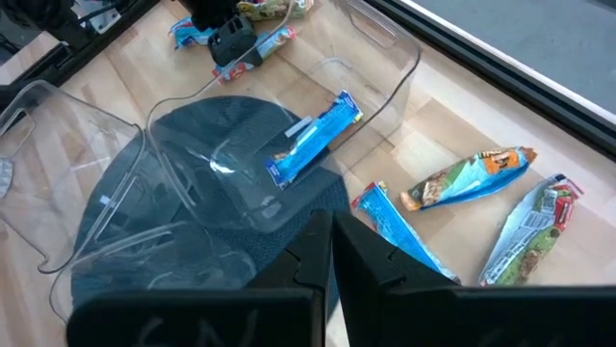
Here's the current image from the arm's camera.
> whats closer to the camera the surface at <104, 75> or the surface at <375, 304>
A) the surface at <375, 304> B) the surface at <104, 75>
A) the surface at <375, 304>
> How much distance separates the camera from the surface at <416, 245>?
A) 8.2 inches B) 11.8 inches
B) 11.8 inches
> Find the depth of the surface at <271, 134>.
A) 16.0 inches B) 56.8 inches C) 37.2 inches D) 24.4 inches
A) 16.0 inches
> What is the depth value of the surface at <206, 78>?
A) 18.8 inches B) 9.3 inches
A) 18.8 inches
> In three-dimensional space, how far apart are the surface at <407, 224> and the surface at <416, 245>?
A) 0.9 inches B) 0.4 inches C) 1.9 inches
A) 0.9 inches
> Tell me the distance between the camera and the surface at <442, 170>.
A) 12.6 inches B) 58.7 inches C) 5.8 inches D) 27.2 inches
A) 12.6 inches
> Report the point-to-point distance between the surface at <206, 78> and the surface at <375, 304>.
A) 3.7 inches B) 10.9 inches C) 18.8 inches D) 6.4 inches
C) 18.8 inches
